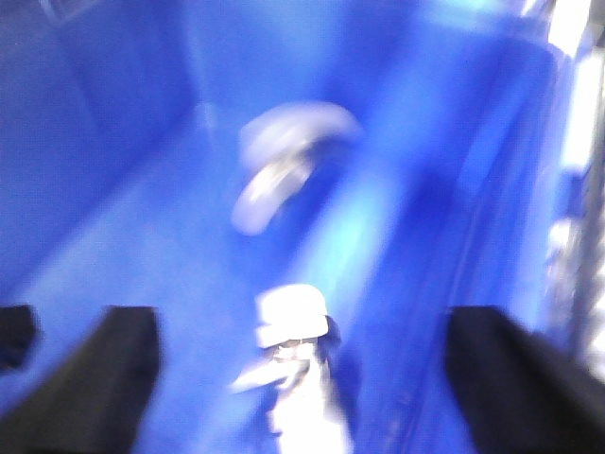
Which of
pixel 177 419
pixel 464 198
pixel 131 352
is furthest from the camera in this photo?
pixel 464 198

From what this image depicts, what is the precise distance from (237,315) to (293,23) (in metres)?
0.23

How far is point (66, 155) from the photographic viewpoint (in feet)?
1.11

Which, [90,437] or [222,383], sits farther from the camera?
[222,383]

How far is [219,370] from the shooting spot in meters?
0.30

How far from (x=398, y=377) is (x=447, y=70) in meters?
0.22

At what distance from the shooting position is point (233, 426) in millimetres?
285

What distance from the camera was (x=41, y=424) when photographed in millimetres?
71

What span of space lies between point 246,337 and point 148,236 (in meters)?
0.12

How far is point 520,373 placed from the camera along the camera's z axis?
86 mm

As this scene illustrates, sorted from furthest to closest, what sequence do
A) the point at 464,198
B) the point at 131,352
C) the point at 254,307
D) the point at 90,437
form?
the point at 464,198 → the point at 254,307 → the point at 131,352 → the point at 90,437

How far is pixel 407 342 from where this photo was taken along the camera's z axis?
32.1 centimetres

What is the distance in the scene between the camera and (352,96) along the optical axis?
0.38 metres

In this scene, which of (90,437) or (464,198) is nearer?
(90,437)

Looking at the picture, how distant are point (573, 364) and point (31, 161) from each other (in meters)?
0.33

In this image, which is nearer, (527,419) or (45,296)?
(527,419)

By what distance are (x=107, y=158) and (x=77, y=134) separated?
0.04 m

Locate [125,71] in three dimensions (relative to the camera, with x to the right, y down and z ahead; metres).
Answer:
(-0.139, -0.111, 0.368)

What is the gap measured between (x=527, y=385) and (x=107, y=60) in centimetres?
35.2

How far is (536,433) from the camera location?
0.07m

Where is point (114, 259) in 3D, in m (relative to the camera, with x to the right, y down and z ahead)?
(-0.144, 0.037, 0.359)

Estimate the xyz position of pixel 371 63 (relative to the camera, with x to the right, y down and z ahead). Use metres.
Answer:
(0.055, -0.116, 0.363)

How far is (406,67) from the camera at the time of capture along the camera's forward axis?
358mm
